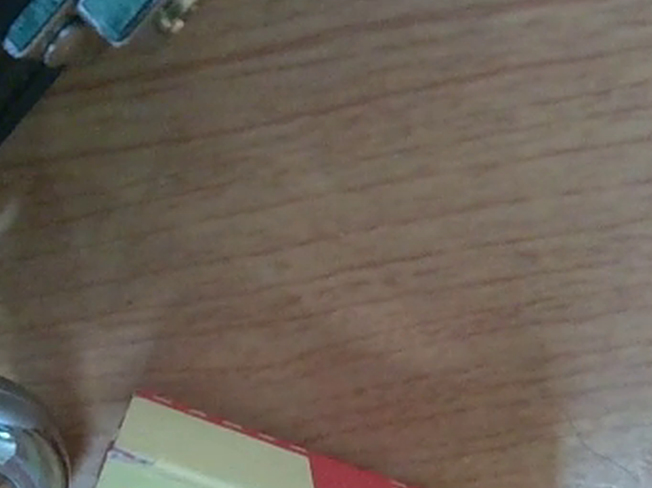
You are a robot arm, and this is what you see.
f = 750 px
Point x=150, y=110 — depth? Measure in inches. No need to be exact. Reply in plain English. Point x=150, y=110 is at a depth of 4 inches.
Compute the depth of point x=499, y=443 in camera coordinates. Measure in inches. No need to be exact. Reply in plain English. From the viewpoint of this photo, point x=499, y=443 is 4 inches away.
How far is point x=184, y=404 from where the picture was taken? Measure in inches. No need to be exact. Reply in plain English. The camera sees point x=184, y=404 at a depth of 4 inches.
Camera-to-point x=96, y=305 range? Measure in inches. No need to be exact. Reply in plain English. Looking through the camera, point x=96, y=305 is about 4 inches away.
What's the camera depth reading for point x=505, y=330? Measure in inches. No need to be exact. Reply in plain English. Point x=505, y=330 sits 4 inches from the camera.
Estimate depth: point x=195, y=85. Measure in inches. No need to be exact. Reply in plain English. In camera coordinates, point x=195, y=85 has a depth of 4 inches.
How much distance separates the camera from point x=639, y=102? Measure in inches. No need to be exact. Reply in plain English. From where the picture was taken, point x=639, y=102 is about 4 inches away.
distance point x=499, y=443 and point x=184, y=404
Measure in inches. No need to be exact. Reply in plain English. The actual distance between point x=499, y=443 and point x=184, y=404 is close to 2 inches.
